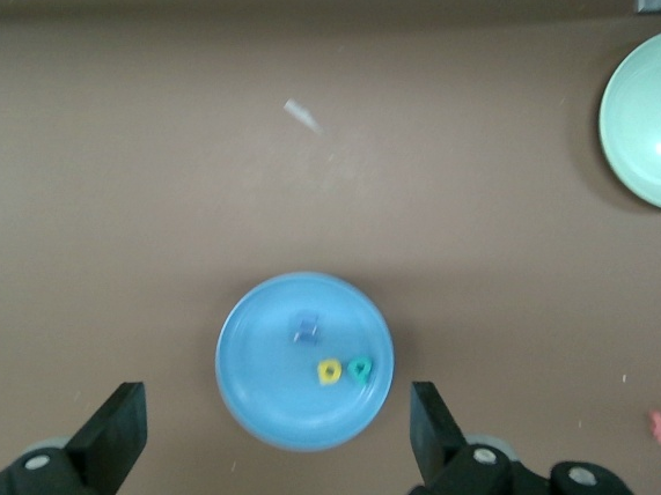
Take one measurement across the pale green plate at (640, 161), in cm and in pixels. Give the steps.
True size ≈ 15.9 cm
Edges: (636, 47), (636, 194)
Size in pixels = 194 - 47 = 147 px
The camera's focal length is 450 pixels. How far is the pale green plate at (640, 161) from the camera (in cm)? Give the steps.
Depth = focal length × true size / size in pixels = 450 × 15.9 / 147 = 48.7 cm
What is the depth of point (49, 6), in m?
0.53
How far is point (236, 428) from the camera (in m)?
0.53
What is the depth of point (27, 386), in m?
0.54
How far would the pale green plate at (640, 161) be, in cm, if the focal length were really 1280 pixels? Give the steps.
Depth = focal length × true size / size in pixels = 1280 × 15.9 / 147 = 138.4 cm
